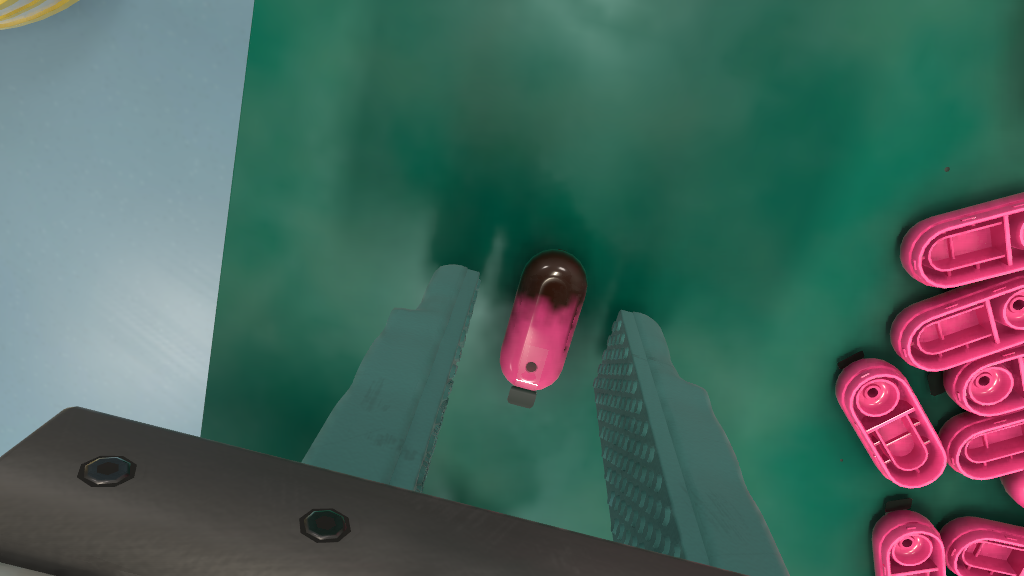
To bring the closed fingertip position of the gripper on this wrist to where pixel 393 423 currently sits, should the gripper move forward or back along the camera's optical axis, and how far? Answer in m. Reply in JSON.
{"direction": "back", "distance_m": 0.082}

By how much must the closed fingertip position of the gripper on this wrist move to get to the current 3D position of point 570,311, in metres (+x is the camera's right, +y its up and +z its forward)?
(0.009, 0.005, 0.000)

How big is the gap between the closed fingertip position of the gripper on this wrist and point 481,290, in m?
0.022

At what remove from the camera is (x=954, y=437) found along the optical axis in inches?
7.64

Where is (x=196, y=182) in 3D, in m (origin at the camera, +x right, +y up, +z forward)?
(-0.435, 0.146, 0.966)

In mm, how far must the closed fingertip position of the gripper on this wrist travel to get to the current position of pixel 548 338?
4

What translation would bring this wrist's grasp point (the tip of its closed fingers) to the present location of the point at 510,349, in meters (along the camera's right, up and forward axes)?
(-0.007, -0.005, 0.005)

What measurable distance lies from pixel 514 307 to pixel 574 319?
1.6cm

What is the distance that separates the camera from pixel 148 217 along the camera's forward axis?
0.987 metres

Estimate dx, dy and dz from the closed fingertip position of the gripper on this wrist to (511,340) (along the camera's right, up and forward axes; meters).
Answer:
(-0.007, -0.003, 0.005)

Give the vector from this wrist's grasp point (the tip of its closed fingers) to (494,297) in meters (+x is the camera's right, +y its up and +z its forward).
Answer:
(-0.012, 0.009, 0.012)

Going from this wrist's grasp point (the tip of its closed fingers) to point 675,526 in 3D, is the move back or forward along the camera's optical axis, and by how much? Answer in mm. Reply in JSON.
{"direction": "back", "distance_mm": 85}

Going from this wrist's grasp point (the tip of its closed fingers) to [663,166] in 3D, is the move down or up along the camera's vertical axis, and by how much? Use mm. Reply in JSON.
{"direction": "up", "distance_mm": 43}

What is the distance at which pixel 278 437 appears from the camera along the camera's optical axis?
21.6 centimetres

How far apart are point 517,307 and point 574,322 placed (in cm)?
1.6

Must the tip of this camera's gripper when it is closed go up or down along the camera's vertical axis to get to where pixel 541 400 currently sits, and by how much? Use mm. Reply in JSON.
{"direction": "down", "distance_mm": 22}

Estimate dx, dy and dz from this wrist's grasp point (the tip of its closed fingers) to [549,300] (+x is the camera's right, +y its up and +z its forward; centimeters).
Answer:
(0.3, 0.8, -0.1)

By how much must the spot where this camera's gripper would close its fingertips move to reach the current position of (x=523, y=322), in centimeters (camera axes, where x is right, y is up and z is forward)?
(-0.4, 0.2, 0.2)

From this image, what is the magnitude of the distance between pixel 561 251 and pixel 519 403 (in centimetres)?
4.5

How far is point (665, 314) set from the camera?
196 millimetres
